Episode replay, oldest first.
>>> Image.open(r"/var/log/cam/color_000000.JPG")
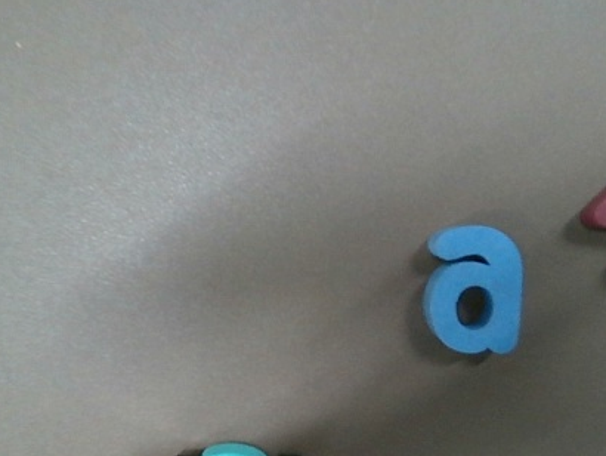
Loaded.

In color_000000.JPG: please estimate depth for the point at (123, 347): roughly 15.3 centimeters
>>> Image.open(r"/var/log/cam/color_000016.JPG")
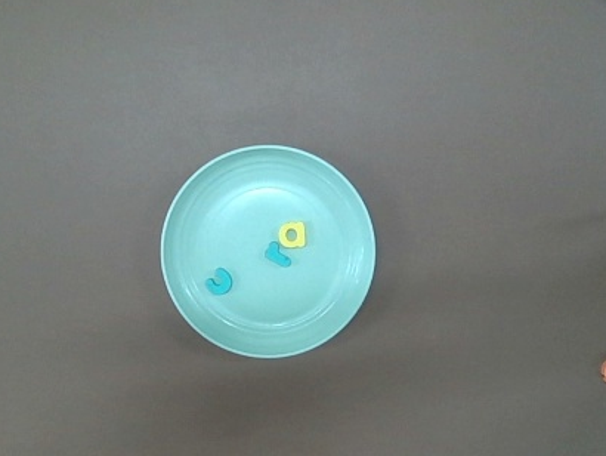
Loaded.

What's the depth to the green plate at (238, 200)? roughly 53.8 centimeters
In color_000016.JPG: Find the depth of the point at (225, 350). roughly 55.5 centimeters
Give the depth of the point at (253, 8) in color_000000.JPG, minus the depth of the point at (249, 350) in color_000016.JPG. -37.8 centimeters
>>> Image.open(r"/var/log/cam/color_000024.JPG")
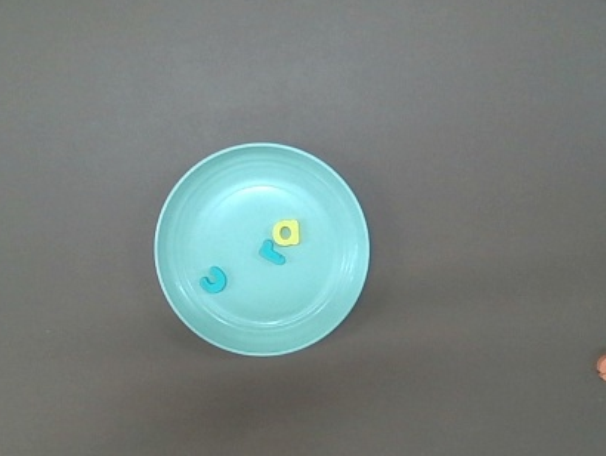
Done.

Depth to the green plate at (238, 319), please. roughly 54.5 centimeters
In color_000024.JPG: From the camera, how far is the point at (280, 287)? roughly 54.7 centimeters
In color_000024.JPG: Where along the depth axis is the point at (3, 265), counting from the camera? roughly 53.5 centimeters
